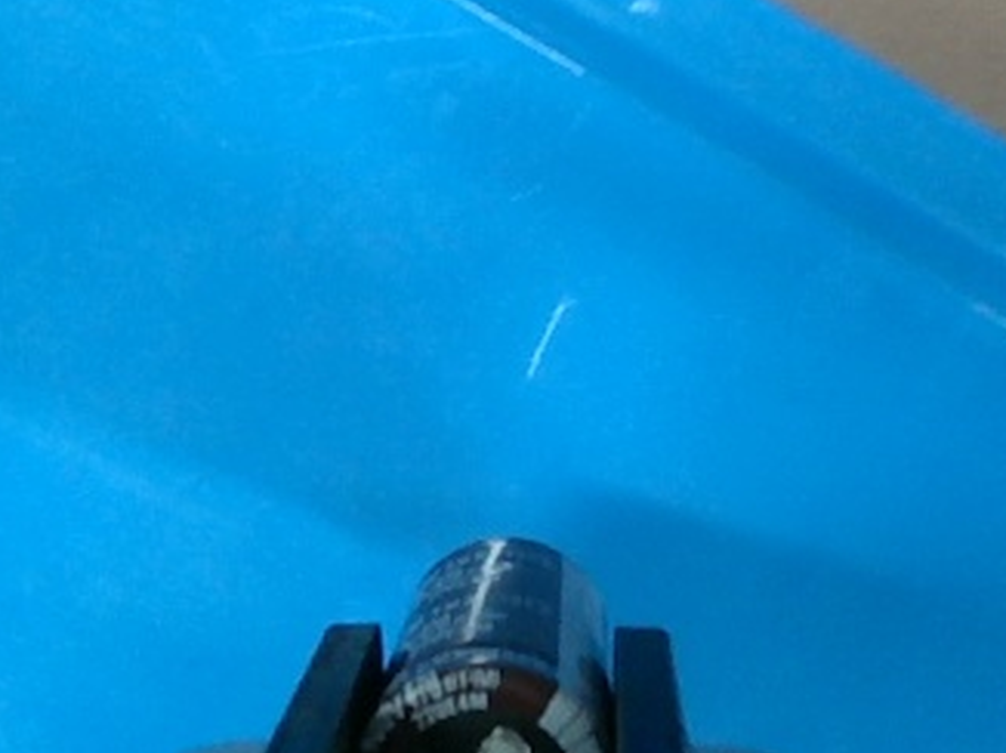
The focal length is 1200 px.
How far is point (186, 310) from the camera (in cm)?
21.1
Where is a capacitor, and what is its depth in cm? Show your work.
Location: (482, 720)
Edge pixels: (368, 725), (612, 725)
Apparent span = 612 − 368 = 244 px
Actual span ≈ 2.7 cm
Distance = focal length × actual span / apparent span = 1200 × 2.7 / 244 = 13.3 cm
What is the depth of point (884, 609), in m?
0.213
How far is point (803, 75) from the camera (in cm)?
15.8
